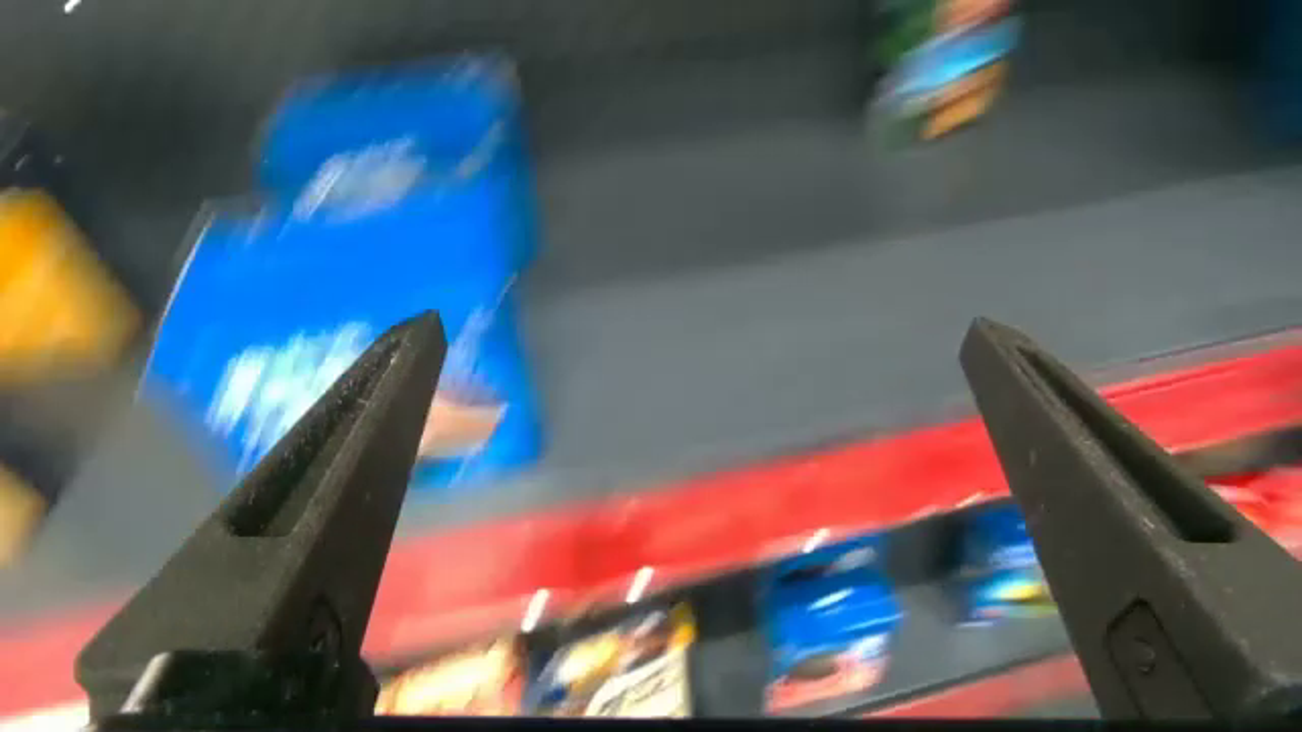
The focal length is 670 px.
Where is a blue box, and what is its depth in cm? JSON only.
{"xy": [835, 613], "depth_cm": 47.6}
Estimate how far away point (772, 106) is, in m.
0.463
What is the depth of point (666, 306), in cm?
32.7
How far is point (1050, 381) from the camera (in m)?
0.102
